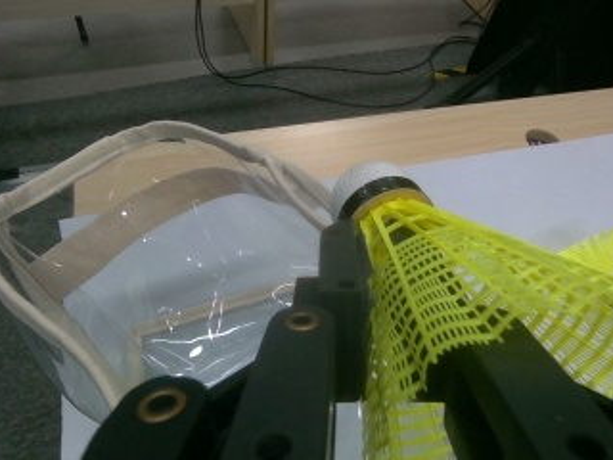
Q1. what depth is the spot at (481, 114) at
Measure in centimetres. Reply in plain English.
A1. In camera coordinates, the spot at (481, 114) has a depth of 54.3 cm.

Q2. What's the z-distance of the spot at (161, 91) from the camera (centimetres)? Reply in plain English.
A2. Looking through the camera, the spot at (161, 91) is about 148.0 cm away.

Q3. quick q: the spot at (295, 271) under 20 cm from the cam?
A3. no

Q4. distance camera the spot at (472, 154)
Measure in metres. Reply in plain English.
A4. The spot at (472, 154) appears at a camera distance of 0.499 m.

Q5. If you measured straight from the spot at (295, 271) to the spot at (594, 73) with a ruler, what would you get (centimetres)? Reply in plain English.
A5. A straight line from the spot at (295, 271) to the spot at (594, 73) would be 147.7 cm long.

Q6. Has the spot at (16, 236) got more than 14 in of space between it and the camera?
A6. no

